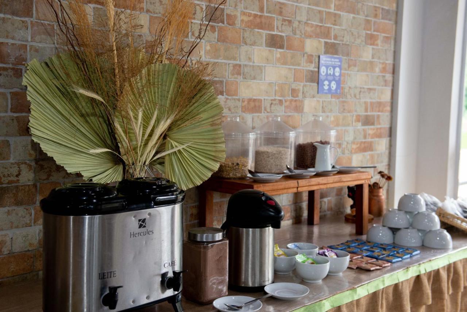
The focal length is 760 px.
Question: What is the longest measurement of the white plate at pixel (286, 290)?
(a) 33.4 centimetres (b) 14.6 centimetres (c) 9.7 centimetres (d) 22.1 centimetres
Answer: b

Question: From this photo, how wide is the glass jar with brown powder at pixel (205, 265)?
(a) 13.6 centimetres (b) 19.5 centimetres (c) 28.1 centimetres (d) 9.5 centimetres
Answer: a

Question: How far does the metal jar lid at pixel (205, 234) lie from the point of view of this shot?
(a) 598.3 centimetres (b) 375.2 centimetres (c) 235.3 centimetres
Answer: c

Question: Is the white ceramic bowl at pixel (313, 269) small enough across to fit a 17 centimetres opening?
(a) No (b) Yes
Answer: b

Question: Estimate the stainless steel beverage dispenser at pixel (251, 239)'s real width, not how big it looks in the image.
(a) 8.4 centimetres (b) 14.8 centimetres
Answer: b

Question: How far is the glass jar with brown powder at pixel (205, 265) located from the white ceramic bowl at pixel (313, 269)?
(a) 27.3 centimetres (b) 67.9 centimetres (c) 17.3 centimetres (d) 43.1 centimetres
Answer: d

